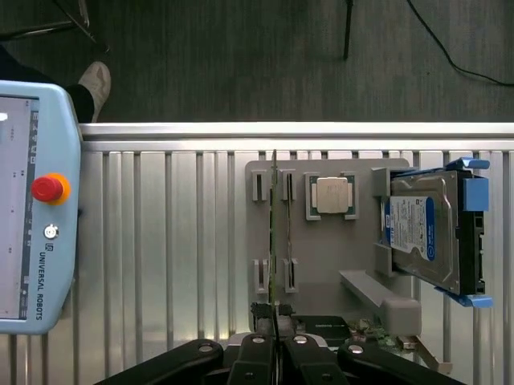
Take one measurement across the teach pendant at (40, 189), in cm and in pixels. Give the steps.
Actual size ≈ 29.3 cm
Edges: (40, 83), (40, 334)
Apparent size = 334 - 83 = 251 px
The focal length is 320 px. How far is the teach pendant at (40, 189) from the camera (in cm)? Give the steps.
Distance from the camera = focal length · actual size / apparent size = 320 · 29.3 / 251 = 37.4 cm
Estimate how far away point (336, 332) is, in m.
0.337
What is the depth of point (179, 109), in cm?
123.7
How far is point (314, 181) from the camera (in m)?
0.386
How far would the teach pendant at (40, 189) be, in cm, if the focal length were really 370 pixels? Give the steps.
Distance from the camera = focal length · actual size / apparent size = 370 · 29.3 / 251 = 43.2 cm
